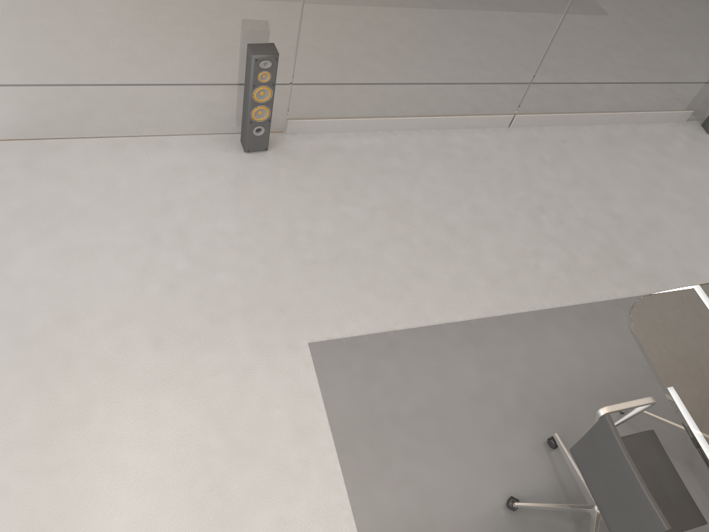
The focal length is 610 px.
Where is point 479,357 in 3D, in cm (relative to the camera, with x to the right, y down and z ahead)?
(67, 49, 327)

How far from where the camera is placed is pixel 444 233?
3790 mm

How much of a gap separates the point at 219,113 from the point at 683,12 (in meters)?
3.17

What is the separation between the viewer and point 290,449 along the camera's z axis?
277 cm

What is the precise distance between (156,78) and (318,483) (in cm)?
237

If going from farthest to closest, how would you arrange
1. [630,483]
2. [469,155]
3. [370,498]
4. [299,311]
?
[469,155] → [299,311] → [370,498] → [630,483]

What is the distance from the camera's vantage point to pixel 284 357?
3049 mm

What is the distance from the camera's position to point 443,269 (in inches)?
142

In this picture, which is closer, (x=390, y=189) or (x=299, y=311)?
(x=299, y=311)

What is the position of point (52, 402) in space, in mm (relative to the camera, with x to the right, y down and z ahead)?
(-1321, 598, 2684)

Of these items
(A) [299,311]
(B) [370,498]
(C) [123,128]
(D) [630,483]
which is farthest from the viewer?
(C) [123,128]

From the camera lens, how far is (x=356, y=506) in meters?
2.67

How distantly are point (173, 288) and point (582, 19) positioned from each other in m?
3.05

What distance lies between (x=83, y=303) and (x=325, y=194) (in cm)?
152

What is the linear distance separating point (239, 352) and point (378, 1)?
2081 mm

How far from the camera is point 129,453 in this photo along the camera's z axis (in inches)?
103

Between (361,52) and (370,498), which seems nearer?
(370,498)

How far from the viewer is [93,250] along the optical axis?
3204 mm

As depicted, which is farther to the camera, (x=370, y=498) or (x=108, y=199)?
(x=108, y=199)

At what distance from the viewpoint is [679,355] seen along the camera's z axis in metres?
2.61

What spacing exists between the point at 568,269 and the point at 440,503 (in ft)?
5.77

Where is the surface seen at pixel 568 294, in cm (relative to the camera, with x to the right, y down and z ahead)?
(129, 17, 368)

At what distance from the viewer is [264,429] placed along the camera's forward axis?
9.19ft
